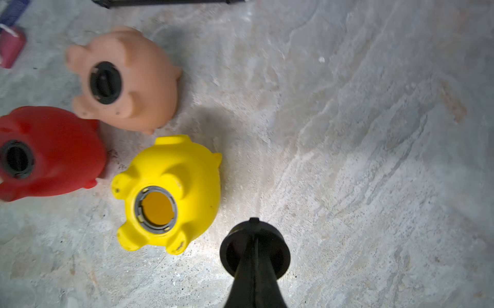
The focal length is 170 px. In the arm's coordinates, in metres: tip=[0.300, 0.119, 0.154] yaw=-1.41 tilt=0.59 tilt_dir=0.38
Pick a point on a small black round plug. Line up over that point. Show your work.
Small black round plug: at (229, 253)
Where the gripper would land: (267, 203)
Gap right in the picture ≈ -0.011 m
Gap up in the picture ≈ -0.001 m
Picture right, in the arm's axes = (cos(yaw), sin(yaw)) = (cos(-1.41), sin(-1.41)) = (0.160, -0.987)
Picture up, in the arm's axes = (-sin(yaw), cos(yaw)) = (0.987, 0.160)
Move = gap right × picture right + gap up × picture up = -0.011 × (0.160, -0.987) + (-0.001) × (0.987, 0.160) = (-0.003, 0.011) m
New position = tip + move = (0.300, 0.119) + (-0.003, 0.011) = (0.297, 0.130) m
Length of the move = √((-0.003)² + 0.011²) = 0.011 m
Already lined up (within 0.02 m)? 0.011 < 0.02, so yes
